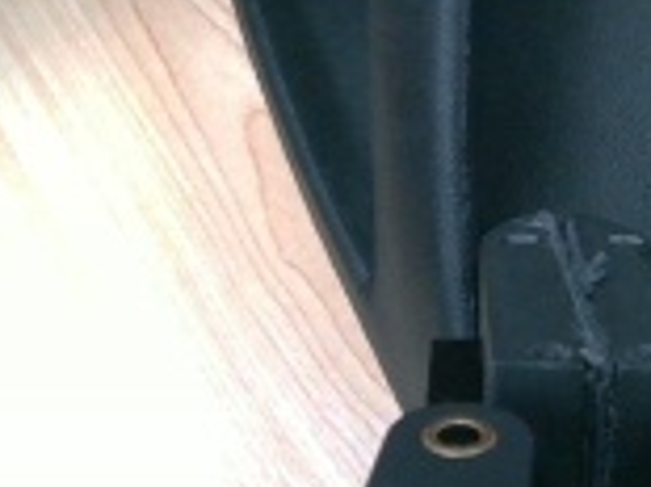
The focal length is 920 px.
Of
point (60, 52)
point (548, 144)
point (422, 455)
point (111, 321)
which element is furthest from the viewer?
point (60, 52)

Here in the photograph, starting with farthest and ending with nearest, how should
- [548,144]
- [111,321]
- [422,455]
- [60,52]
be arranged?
[60,52], [111,321], [548,144], [422,455]

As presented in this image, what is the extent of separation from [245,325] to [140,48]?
0.072m

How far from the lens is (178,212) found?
192mm

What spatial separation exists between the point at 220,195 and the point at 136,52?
0.148 feet

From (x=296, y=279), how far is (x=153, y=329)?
32mm

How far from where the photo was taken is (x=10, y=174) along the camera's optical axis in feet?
0.715

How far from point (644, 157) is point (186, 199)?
9.3cm

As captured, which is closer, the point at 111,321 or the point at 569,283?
the point at 569,283

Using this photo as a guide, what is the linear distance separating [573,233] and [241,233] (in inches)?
3.68

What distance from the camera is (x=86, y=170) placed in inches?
8.17

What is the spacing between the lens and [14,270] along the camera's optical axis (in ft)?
0.683

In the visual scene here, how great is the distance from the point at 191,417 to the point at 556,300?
0.346 ft

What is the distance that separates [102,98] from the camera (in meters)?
0.212

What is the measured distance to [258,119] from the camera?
18.9cm

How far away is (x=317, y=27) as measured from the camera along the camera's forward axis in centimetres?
18.2

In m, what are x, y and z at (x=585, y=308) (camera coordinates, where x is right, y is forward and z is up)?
(0.024, 0.083, -0.006)

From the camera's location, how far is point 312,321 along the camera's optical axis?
169mm

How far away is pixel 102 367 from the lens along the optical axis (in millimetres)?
189

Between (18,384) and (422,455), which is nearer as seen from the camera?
(422,455)

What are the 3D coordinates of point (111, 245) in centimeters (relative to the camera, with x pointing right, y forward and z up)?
(-4.3, 19.8, 0.0)

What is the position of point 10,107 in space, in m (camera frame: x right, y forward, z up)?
(-0.071, 0.225, 0.031)
